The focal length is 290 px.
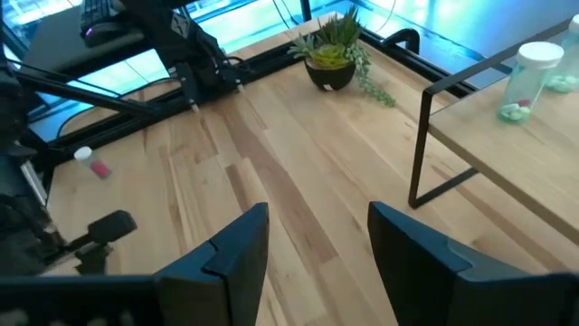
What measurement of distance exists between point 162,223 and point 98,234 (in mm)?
152

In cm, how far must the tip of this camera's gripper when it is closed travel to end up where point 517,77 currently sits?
21.9

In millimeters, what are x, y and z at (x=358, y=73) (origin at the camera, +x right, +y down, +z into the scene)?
(120, -170, 555)

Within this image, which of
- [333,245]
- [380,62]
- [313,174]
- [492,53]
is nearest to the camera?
[333,245]

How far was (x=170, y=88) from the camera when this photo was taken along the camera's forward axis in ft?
2.353

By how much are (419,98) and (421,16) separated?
2.543 metres

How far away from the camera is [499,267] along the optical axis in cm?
6.1

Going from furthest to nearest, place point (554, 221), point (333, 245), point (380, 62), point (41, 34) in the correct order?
1. point (41, 34)
2. point (380, 62)
3. point (333, 245)
4. point (554, 221)

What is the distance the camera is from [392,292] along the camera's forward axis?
87 millimetres

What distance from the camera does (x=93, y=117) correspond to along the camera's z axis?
0.684 meters

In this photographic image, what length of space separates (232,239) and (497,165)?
23.4cm

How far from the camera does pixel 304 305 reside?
1.082ft

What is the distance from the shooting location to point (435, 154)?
43.4 cm

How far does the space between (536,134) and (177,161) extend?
0.508 metres

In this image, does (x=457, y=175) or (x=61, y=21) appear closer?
(x=457, y=175)

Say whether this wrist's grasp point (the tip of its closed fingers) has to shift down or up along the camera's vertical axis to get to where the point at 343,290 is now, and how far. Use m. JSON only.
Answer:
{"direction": "down", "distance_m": 0.125}

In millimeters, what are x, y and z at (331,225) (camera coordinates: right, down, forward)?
(48, 81, 391)

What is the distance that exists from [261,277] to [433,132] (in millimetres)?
241

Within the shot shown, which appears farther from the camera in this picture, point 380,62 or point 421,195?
point 380,62

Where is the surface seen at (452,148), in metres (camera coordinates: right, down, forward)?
(0.139, -0.014, 0.258)

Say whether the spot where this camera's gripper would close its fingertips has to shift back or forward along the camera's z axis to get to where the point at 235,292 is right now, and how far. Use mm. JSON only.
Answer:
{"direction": "back", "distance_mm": 44}

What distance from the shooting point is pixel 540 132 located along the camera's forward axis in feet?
0.791

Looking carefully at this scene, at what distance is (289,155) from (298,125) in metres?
0.075

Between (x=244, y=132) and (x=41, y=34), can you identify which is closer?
(x=244, y=132)

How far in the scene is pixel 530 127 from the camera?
9.74 inches

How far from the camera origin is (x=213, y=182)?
484mm

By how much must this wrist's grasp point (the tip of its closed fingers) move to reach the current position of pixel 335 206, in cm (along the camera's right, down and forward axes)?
(4.5, 4.0, 30.0)
